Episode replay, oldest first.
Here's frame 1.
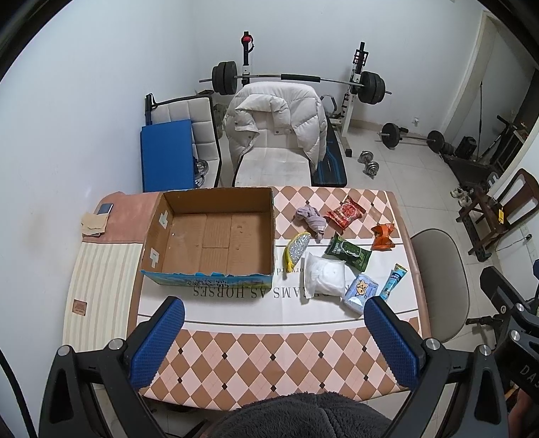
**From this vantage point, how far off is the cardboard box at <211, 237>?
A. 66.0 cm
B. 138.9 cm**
A.

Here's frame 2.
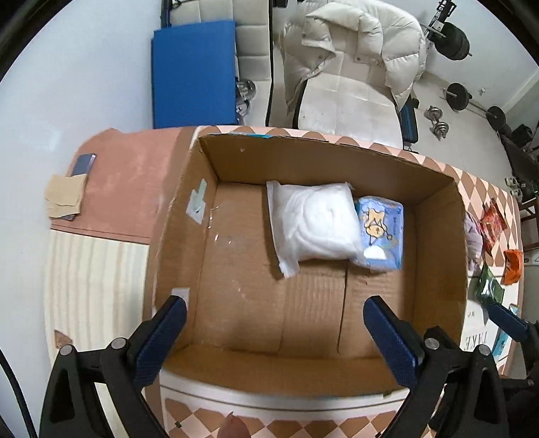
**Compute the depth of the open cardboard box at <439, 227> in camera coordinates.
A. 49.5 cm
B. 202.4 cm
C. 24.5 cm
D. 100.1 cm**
C.

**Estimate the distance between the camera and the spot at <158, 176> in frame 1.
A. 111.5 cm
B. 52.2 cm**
A.

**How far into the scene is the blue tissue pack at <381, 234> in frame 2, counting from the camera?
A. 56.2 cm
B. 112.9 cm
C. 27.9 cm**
C.

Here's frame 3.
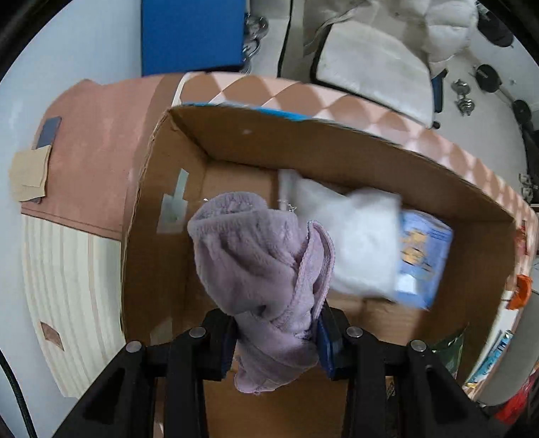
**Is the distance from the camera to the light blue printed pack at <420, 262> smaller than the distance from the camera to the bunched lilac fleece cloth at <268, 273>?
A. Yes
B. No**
B.

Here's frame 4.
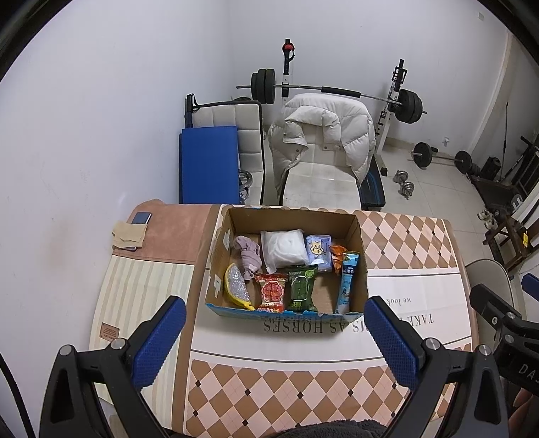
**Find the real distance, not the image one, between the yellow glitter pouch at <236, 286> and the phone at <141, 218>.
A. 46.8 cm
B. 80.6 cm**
A.

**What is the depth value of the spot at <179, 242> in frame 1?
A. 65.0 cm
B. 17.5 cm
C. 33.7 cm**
A.

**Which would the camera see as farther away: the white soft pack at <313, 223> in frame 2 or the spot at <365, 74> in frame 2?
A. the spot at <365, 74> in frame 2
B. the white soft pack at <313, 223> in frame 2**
A.

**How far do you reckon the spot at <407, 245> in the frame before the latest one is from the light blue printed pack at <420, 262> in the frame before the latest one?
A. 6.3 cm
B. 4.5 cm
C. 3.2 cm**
C.

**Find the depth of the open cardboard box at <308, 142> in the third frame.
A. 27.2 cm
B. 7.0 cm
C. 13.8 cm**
C.

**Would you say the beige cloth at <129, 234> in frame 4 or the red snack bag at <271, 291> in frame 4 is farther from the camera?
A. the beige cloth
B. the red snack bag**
A.

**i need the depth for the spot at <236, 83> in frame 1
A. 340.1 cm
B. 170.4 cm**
B.

